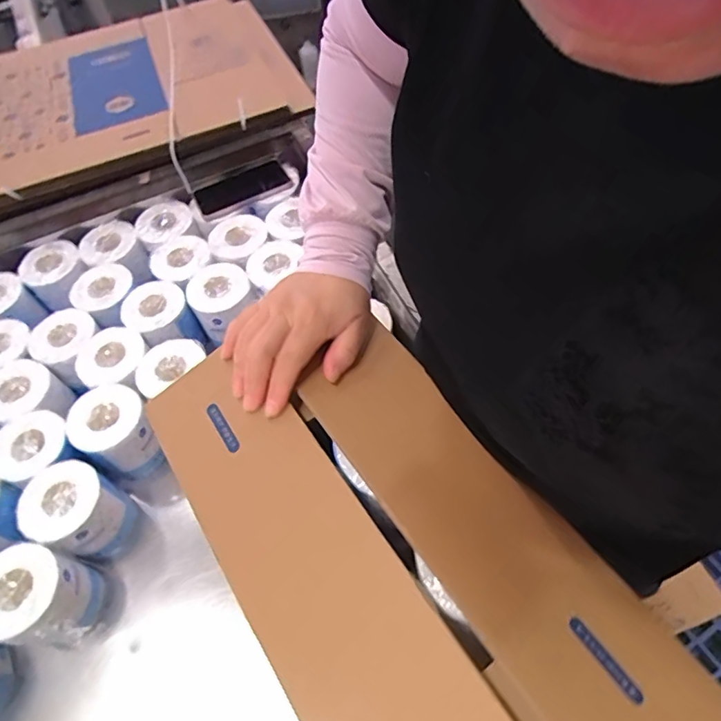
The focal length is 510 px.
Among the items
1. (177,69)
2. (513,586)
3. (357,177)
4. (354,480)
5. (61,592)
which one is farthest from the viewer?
(177,69)

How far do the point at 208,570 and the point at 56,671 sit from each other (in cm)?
20.0

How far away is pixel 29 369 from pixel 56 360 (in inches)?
1.48

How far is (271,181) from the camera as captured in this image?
3.096 feet

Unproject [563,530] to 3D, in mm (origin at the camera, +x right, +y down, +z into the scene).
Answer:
(133, 111, 333)

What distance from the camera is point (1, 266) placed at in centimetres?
88.1

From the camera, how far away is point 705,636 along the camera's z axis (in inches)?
43.80

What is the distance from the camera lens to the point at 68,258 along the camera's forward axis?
0.871 m

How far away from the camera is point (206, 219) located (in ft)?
2.946

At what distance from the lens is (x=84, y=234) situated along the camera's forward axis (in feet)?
2.979

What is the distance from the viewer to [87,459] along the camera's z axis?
26.17 inches

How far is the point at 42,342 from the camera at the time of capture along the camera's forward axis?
0.774 metres

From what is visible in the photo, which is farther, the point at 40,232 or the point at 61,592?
the point at 40,232

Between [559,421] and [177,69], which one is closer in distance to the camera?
[559,421]

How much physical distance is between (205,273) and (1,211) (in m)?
0.385

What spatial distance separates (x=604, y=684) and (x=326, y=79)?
1.563 ft

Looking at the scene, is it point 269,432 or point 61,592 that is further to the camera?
point 61,592

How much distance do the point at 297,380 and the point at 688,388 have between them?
26.2cm

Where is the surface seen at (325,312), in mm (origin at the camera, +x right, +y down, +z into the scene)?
(-27, -36, 387)

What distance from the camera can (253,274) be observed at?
2.655ft

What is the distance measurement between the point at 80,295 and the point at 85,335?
90 mm

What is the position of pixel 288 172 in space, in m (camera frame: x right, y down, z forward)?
(-0.134, -0.347, 0.943)

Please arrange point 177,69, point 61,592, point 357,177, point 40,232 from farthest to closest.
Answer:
point 177,69
point 40,232
point 61,592
point 357,177
